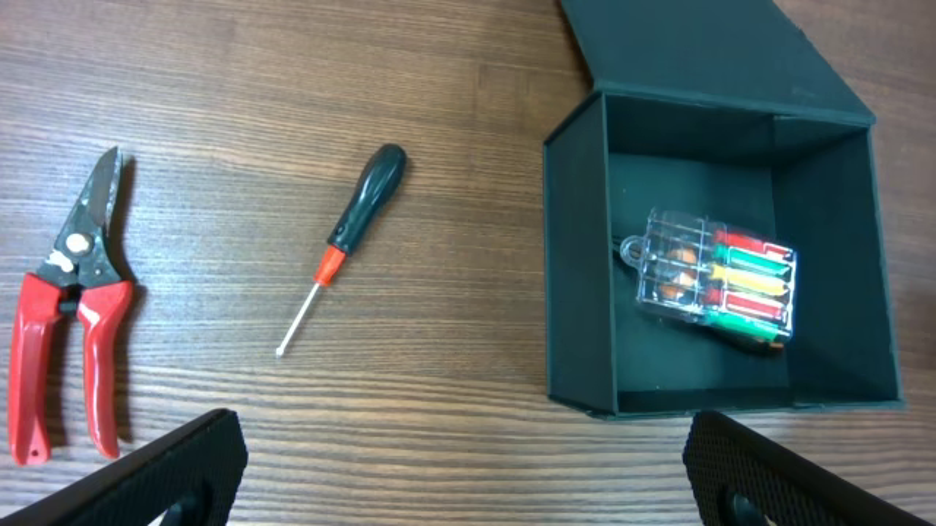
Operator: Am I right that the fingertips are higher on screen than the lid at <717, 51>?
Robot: No.
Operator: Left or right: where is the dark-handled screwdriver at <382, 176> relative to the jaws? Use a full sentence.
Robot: To grasp the dark-handled screwdriver at <382, 176>, the jaws have to slide left.
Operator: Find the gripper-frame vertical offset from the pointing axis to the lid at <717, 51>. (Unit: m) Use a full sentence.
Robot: The gripper's vertical error to the lid at <717, 51>, expressed in its own frame, is 0.061 meters up.
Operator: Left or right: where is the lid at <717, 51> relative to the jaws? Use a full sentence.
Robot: To grasp the lid at <717, 51>, the jaws have to slide right.
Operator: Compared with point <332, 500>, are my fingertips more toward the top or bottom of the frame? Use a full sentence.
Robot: The fingertips are closer to the top edge than point <332, 500>.
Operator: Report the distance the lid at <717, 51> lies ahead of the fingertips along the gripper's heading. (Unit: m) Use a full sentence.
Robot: The axial distance from the jaws to the lid at <717, 51> is 0.270 meters.
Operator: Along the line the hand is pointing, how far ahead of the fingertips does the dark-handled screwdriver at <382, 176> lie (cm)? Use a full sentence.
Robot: In the pointing direction, the distance still to close between the jaws and the dark-handled screwdriver at <382, 176> is 21.5 centimeters.
